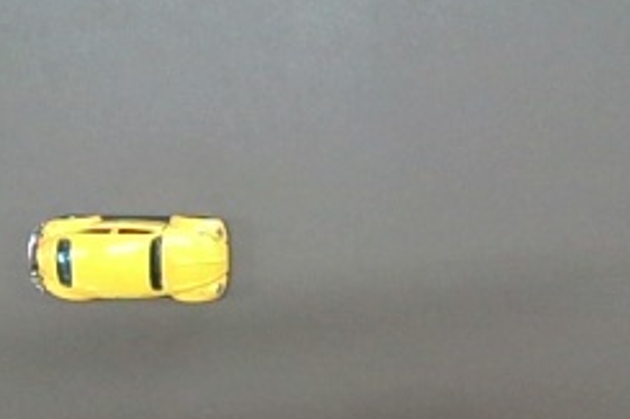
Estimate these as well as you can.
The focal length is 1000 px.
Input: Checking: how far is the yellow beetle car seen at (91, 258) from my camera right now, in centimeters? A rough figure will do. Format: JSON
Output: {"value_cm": 53}
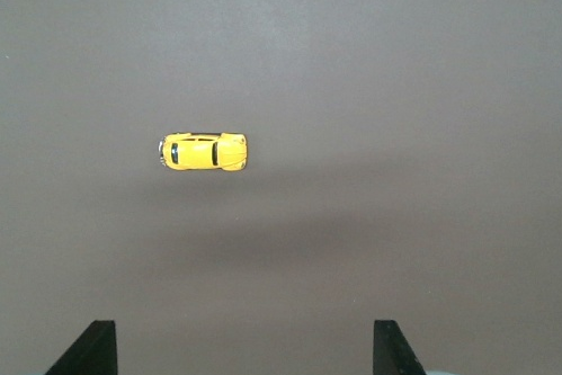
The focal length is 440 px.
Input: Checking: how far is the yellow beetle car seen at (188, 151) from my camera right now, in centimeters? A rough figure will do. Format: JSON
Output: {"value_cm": 54}
